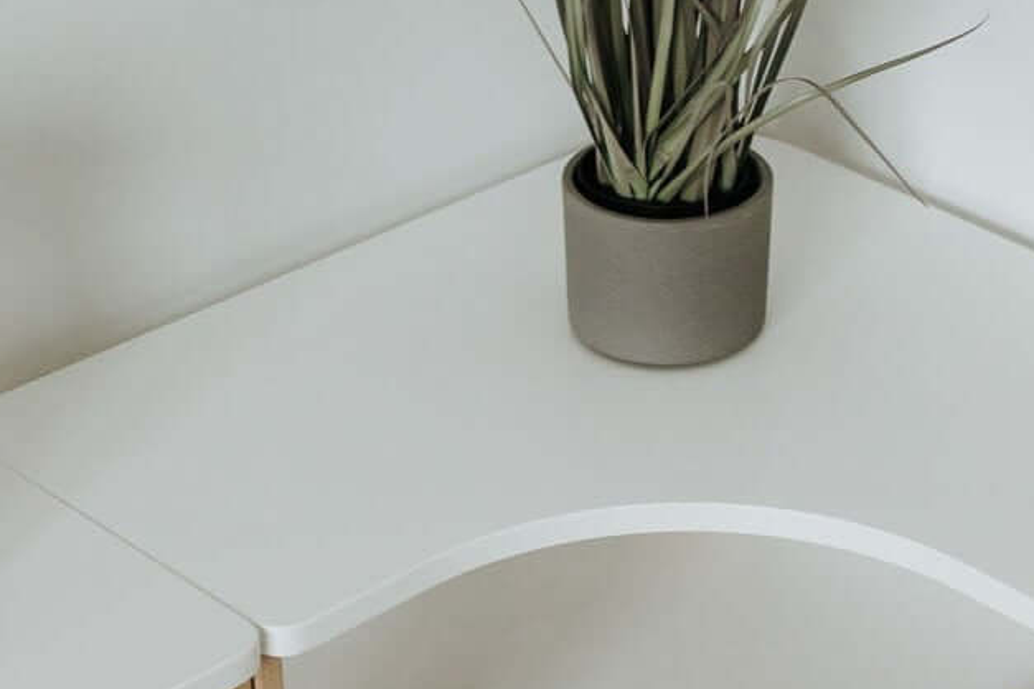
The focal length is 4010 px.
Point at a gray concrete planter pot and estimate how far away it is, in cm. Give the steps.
Position in the image: (665, 274)
Endpoints: (564, 262), (767, 284)
Apparent size = sqrt((767 - 564)**2 + (284 - 262)**2) = 204 px
Actual size ~ 13.7 cm
Distance = focal length * actual size / apparent size = 4010 * 13.7 / 204 = 269.3 cm
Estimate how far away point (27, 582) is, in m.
2.512
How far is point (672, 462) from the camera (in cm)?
264.7
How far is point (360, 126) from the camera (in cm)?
289.4
